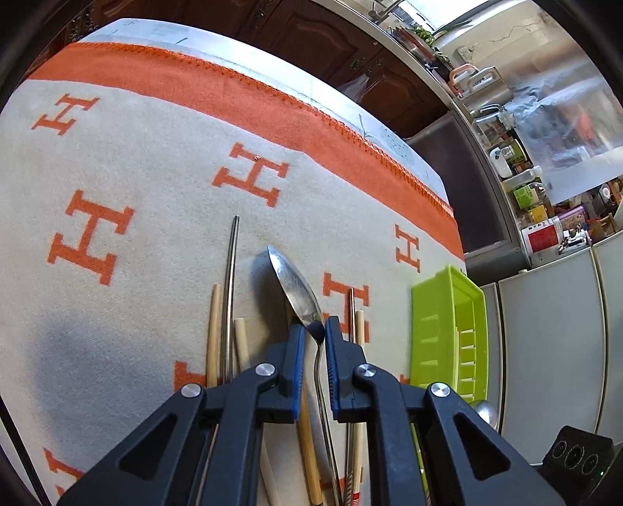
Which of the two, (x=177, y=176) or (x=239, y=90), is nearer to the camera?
(x=177, y=176)

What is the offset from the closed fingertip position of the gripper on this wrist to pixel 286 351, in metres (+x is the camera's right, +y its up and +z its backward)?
(-0.010, -0.001, 0.038)

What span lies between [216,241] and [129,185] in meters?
0.064

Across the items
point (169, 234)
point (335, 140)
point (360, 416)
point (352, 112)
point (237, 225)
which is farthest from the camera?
point (352, 112)

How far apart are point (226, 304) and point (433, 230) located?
0.935 ft

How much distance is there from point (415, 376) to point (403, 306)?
0.065m

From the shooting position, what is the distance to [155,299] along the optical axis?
0.321 feet

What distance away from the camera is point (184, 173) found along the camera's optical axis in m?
0.123

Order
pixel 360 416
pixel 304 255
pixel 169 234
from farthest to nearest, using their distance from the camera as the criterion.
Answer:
pixel 304 255, pixel 169 234, pixel 360 416

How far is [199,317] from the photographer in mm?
108

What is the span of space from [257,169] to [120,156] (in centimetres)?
9.6

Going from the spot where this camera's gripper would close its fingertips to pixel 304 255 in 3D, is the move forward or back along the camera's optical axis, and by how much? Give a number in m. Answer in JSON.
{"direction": "forward", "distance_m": 0.026}

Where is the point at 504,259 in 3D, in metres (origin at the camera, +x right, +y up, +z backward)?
(0.537, 0.015, -0.503)

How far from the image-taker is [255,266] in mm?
134

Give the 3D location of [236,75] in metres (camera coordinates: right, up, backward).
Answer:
(-0.072, 0.185, -0.172)

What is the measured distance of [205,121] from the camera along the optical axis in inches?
5.52

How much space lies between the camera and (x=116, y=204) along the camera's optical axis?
94mm

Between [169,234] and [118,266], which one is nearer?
[118,266]

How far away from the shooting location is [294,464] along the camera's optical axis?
4.19 inches

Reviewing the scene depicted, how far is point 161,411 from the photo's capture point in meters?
0.053

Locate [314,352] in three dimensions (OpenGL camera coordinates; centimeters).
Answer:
(0.2, -5.4, -13.9)

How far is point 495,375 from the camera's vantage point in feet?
1.446

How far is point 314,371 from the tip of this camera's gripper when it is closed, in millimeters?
30

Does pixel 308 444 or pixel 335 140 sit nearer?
pixel 308 444

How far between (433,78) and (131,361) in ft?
3.426

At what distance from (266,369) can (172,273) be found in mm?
68

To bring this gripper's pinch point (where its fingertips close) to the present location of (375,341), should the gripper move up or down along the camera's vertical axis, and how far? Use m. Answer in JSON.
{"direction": "down", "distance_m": 0.024}
